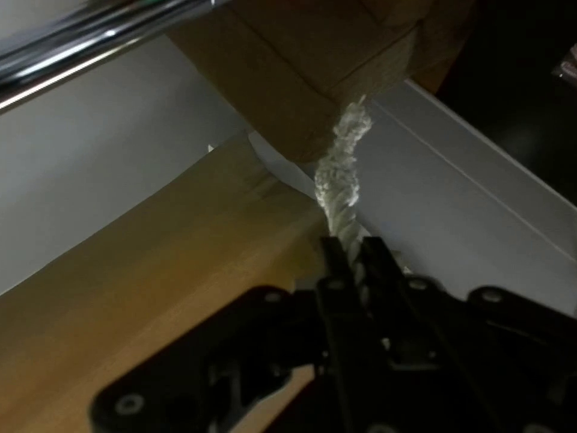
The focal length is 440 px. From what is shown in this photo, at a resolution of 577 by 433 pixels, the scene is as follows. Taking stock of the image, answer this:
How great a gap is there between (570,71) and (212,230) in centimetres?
75.5

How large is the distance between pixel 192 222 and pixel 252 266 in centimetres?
18.0

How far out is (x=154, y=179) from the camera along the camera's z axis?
1281 mm

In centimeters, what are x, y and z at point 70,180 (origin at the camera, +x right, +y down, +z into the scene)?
(-62.5, -10.2, 123.4)

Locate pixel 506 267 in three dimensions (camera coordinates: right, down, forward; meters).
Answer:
(0.563, 0.133, 1.169)

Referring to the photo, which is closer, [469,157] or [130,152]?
[469,157]

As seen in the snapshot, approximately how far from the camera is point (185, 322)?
0.933m

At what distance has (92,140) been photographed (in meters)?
1.307

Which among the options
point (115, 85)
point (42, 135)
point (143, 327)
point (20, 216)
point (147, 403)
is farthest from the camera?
point (115, 85)

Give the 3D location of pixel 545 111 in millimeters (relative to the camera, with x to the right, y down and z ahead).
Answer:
(450, -184, 797)

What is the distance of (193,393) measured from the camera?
0.086 meters

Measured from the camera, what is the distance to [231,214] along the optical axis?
1079mm

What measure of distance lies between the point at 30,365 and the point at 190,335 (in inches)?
36.21

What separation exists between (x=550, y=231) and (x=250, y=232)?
74.3 cm

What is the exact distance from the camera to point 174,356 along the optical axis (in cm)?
9.5

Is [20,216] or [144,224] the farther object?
[20,216]

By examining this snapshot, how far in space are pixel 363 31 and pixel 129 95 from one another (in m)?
0.811

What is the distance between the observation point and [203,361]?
0.094 meters

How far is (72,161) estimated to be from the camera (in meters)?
1.263

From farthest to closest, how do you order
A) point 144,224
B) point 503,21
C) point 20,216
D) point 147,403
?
1. point 20,216
2. point 144,224
3. point 503,21
4. point 147,403

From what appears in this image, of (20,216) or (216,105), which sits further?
(216,105)

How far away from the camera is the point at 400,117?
1299mm

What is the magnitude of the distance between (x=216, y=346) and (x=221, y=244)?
3.105ft
